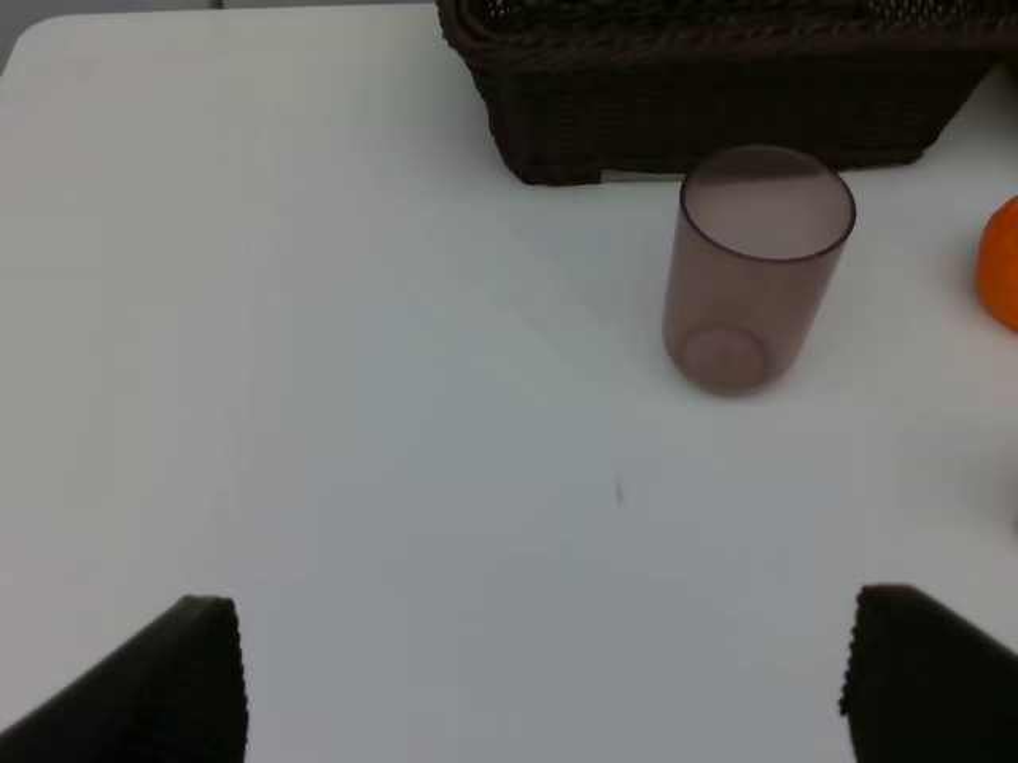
Query: how wide would u say the mauve cup is
Result: 6.6 centimetres.
Query: For this image, determine the depth of the dark brown basket.
Result: 49.3 centimetres.
Query: So how long's the mauve cup?
Result: 11.2 centimetres.
Query: Please report the distance between the lens and the mauve cup.
Result: 37.5 centimetres.
